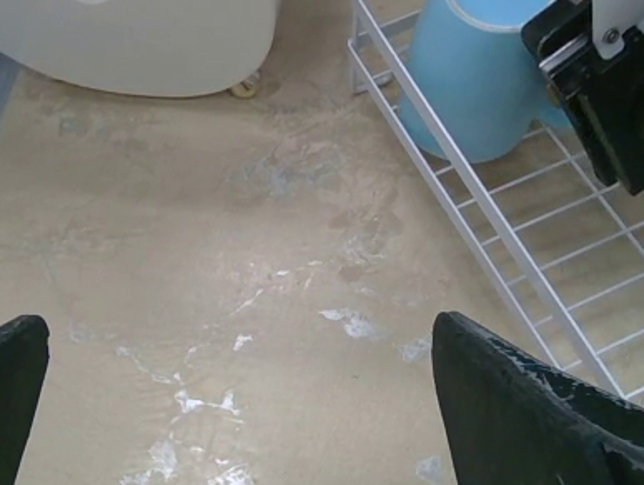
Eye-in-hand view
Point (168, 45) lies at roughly 40 cm from the camera.
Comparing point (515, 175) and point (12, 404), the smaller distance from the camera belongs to point (12, 404).
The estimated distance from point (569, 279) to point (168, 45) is 29 cm.
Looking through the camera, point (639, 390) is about 39 cm away.
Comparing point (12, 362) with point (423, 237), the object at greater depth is point (423, 237).
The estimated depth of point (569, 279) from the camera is 42 cm.
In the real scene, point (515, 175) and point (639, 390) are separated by 15 cm, point to point.
